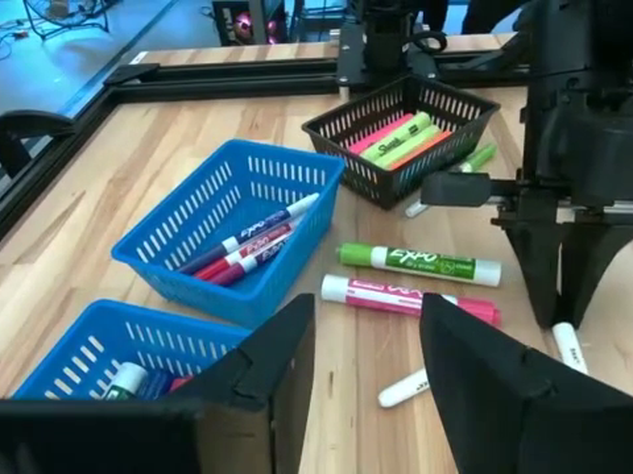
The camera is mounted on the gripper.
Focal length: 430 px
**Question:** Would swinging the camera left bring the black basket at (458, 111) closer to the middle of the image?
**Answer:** no

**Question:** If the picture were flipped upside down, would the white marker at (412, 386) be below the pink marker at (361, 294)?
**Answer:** no

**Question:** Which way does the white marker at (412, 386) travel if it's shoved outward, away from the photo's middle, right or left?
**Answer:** right

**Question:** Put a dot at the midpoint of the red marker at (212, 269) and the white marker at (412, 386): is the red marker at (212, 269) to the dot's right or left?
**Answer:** left

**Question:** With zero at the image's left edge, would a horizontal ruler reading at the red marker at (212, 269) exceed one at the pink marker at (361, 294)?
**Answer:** no

